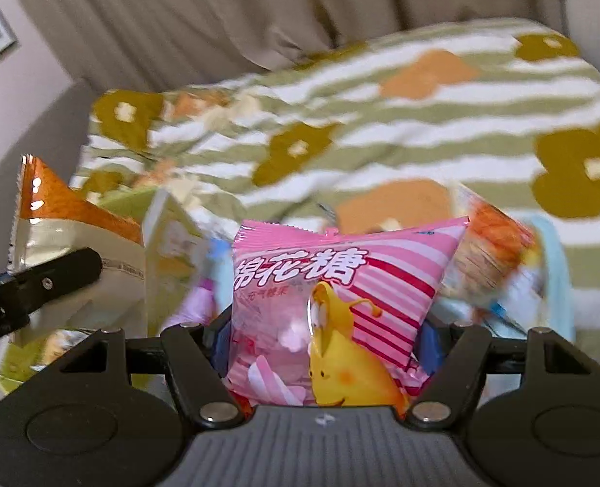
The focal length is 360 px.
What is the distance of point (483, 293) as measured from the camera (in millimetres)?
251

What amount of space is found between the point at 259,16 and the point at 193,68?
446 mm

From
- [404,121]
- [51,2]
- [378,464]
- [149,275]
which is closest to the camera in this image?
[378,464]

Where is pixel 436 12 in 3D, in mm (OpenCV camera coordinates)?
(497, -853, 1068)

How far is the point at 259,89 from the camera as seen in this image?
1.13m

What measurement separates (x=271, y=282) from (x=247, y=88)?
1217 millimetres

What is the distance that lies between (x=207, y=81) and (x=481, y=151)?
130.1cm

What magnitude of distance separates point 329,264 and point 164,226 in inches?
13.17

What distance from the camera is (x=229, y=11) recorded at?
108.5cm

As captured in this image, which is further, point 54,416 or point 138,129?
point 138,129

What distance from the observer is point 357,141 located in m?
0.78

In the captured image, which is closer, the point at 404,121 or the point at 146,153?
the point at 404,121

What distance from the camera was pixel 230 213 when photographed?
2.732 feet

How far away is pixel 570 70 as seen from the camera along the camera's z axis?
63.3 cm

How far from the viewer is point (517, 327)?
0.860ft

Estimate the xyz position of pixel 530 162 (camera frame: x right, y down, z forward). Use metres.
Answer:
(0.432, -0.147, 0.567)

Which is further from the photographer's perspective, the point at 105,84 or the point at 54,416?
the point at 105,84

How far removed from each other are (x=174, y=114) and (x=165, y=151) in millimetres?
151

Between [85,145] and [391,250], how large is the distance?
1.68 metres

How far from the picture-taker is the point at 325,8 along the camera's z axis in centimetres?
106.9

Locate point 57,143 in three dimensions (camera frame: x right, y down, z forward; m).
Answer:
(-1.079, -0.417, 1.284)

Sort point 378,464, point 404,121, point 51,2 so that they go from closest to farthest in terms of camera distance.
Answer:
point 378,464 < point 404,121 < point 51,2

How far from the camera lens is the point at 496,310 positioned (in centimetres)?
26.8
